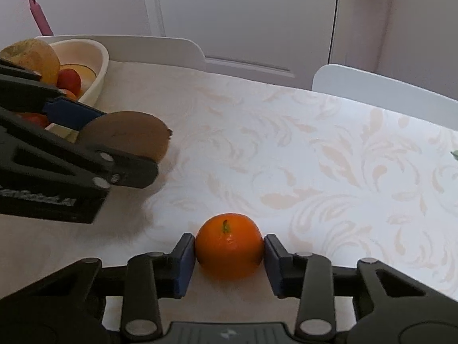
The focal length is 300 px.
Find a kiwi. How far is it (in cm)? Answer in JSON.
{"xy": [128, 131], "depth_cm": 17.0}
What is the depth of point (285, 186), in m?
0.198
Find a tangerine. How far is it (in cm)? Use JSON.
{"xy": [228, 246], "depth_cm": 12.7}
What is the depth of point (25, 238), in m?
0.180
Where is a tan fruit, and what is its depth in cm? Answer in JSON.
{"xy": [33, 53], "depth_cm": 20.6}
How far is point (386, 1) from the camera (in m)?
0.813
